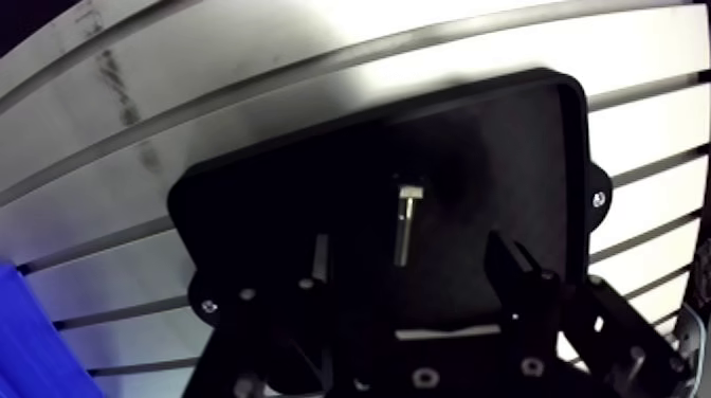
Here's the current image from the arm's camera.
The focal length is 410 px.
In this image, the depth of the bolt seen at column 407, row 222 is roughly 185mm.
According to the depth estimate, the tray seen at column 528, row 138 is 178mm from the camera.
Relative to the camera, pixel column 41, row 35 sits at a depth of 153mm.
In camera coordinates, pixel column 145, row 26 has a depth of 160mm.
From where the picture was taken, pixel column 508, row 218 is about 197mm away.
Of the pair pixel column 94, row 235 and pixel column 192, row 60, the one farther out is pixel column 94, row 235.
